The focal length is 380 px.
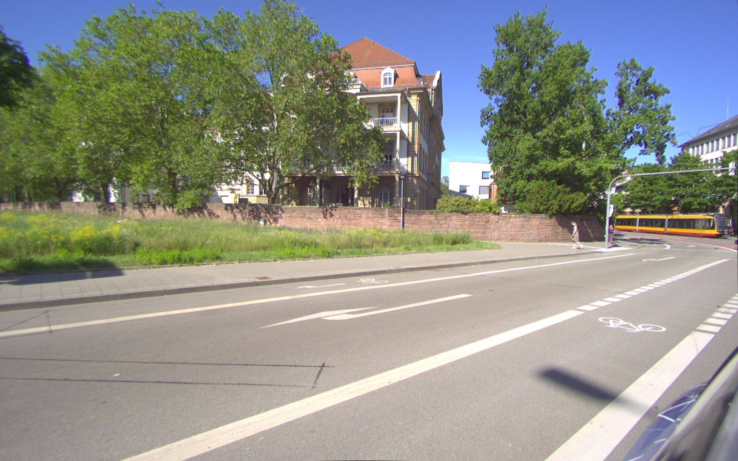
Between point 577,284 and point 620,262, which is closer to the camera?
point 577,284

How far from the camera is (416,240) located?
2002cm

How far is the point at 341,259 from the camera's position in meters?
13.9

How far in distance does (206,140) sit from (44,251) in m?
19.2

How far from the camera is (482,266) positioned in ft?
47.3

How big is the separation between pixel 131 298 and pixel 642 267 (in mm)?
16912

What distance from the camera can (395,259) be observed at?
1465cm

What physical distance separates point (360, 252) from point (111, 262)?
8424 millimetres

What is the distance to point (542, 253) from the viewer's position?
63.6 feet

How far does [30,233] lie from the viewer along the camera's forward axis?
10.4 metres

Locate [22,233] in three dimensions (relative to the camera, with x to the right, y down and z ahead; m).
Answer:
(-9.16, 0.20, 10.23)

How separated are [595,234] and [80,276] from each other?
39.3 meters

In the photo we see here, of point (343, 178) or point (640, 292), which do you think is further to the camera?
point (343, 178)

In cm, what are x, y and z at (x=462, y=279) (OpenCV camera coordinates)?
(274, 145, 1067)

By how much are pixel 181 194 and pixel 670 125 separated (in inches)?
1573

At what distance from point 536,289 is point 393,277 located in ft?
12.2

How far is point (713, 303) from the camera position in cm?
776

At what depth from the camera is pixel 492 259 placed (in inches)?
635

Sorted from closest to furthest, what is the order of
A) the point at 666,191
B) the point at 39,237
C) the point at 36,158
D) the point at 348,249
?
the point at 39,237 < the point at 348,249 < the point at 36,158 < the point at 666,191

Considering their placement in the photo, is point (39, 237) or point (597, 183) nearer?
point (39, 237)

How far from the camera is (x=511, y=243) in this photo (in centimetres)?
2599

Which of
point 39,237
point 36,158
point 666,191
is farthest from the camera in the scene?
point 666,191

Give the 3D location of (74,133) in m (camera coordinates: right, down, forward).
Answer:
(-23.12, -7.14, 30.46)
